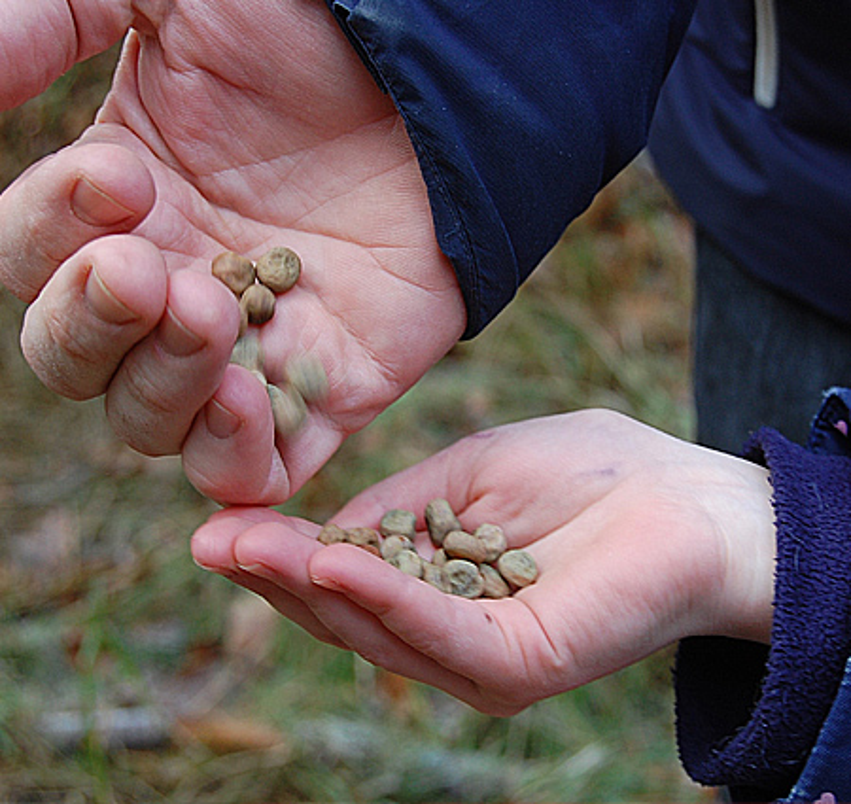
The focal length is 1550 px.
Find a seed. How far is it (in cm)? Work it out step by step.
Position in the image: (286, 409)
Edge pixels: (278, 386), (294, 434)
Apparent size = sqrt((294 - 278)^2 + (434 - 386)^2) = 51 px
Real size: about 1.2 cm
Depth = focal length * real size / apparent size = 1550 * 1.2 / 51 = 36.5 cm
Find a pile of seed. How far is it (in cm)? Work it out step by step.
Position in the image: (451, 555)
Edge pixels: (326, 524), (536, 576)
Apparent size = sqrt((536 - 326)^2 + (576 - 524)^2) = 216 px
Real size: about 5.5 cm
Depth = focal length * real size / apparent size = 1550 * 5.5 / 216 = 39.5 cm
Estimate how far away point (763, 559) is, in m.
0.371
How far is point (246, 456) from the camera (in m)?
0.367
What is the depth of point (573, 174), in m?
0.397
